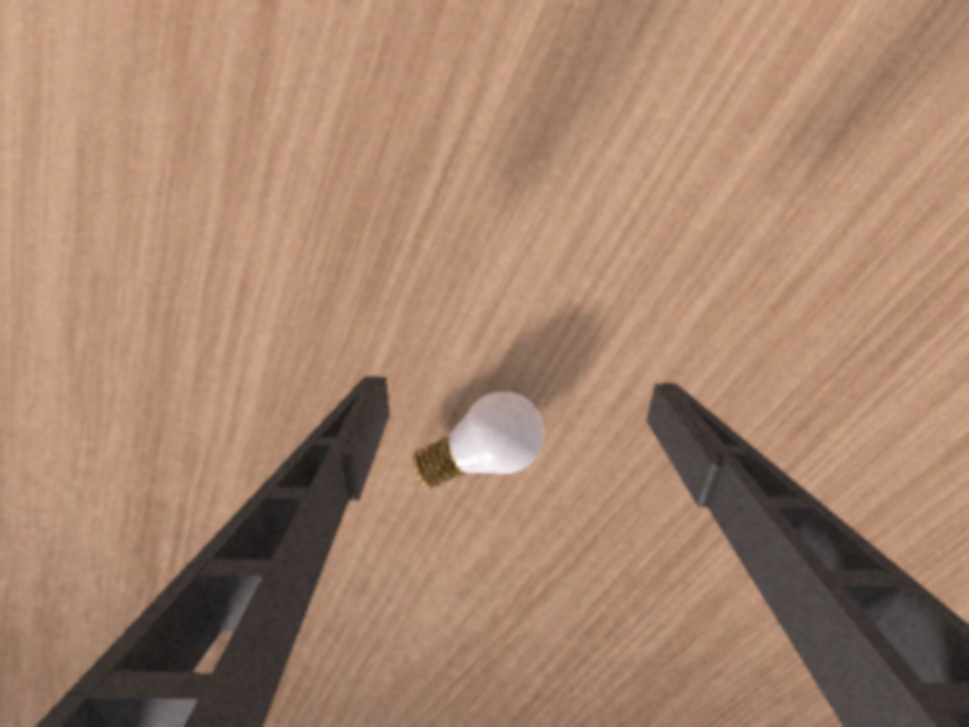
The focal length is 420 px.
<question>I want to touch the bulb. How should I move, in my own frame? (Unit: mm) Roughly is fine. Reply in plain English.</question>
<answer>To land the fingertips on the bulb, translate the gripper 8 mm left, 22 mm down and 13 mm forward.</answer>
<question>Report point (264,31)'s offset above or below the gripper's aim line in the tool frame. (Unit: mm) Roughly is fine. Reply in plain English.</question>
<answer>Relative to where the jaws point in the wrist view, point (264,31) is 77 mm up.</answer>
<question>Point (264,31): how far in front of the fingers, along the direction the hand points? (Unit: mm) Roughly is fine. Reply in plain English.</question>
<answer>To be level with point (264,31), the gripper must still advance 31 mm.</answer>
